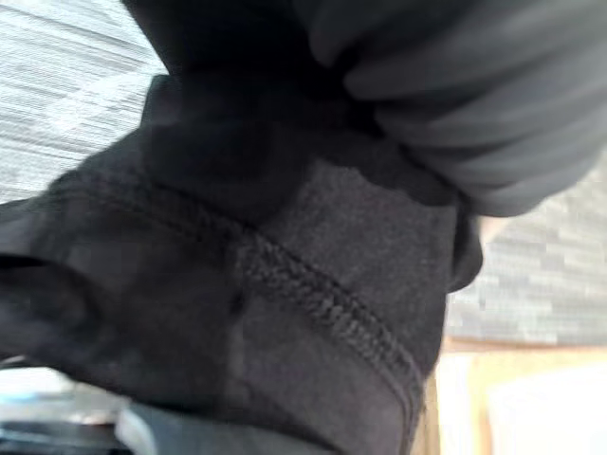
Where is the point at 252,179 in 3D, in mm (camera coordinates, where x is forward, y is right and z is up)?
(62, -13, 12)

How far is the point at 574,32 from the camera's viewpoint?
41 mm

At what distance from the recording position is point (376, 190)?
6.8cm

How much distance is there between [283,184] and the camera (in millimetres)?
63

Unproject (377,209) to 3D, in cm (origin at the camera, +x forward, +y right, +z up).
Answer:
(6.8, 1.6, 0.6)

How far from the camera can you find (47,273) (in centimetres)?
5.6

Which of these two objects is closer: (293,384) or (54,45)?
(293,384)

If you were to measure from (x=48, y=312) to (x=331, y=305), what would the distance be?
0.176 ft

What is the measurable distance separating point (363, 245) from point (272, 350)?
2.9 cm

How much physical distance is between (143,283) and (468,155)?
0.241 ft

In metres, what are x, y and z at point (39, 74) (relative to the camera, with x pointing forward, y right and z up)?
(0.548, -0.528, 0.314)

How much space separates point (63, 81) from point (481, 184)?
78.8 cm

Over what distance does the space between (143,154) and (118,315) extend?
33 mm

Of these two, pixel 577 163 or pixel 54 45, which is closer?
pixel 577 163

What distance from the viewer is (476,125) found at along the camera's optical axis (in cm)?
5.5

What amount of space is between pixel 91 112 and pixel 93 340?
72.1cm

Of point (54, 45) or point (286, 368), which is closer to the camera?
point (286, 368)

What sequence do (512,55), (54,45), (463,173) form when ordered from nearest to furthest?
(512,55)
(463,173)
(54,45)

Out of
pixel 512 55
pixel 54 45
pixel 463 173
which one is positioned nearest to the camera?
pixel 512 55

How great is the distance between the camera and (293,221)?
0.061 m

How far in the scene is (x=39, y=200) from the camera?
61mm

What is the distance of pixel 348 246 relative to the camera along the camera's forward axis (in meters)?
0.063

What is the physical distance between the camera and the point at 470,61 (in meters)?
0.046
